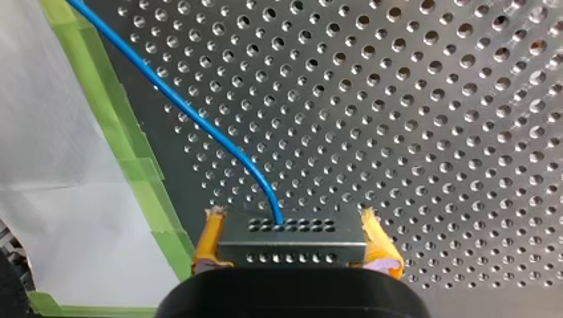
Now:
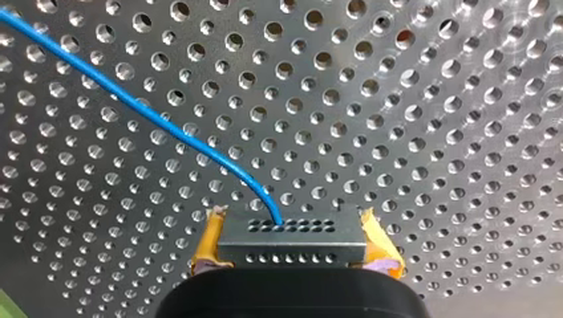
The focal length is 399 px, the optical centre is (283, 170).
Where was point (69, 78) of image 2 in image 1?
[279, 93]
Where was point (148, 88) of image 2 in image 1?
[331, 102]
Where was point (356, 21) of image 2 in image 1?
[499, 63]
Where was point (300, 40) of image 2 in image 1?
[453, 73]
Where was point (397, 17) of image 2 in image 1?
[533, 61]
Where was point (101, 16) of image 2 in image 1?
[311, 53]
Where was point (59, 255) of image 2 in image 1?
hidden
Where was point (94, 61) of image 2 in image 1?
[299, 82]
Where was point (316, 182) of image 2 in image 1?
[447, 179]
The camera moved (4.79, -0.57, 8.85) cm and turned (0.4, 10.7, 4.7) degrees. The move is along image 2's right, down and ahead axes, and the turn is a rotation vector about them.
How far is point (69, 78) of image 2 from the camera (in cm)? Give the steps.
Same point in image 1: (279, 93)
Lens distortion: small
Corrected for the turn = (279, 93) rotated by (-0.4, -10.7, -4.7) degrees = (197, 98)
Disparity in x = 197 - 69 = 128 px
Pixels from centre = 197 - 283 = -86 px
Depth = (focal length × move right - pixels from centre × move ahead) / disparity = (399 × 4.79 - (-86) × 8.85) / 128 = (1911.21 - (-761.1)) / 128 = 2672.31 / 128 = 20.9 cm
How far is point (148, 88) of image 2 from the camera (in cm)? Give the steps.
Same point in image 1: (331, 102)
Lens distortion: small
Corrected for the turn = (331, 102) rotated by (-0.4, -10.7, -4.7) degrees = (251, 104)
Disparity in x = 251 - 148 = 103 px
Pixels from centre = 251 - 283 = -32 px
Depth = (focal length × move right - pixels from centre × move ahead) / disparity = (399 × 4.79 - (-32) × 8.85) / 103 = (1911.21 - (-283.2)) / 103 = 2194.41 / 103 = 21.3 cm
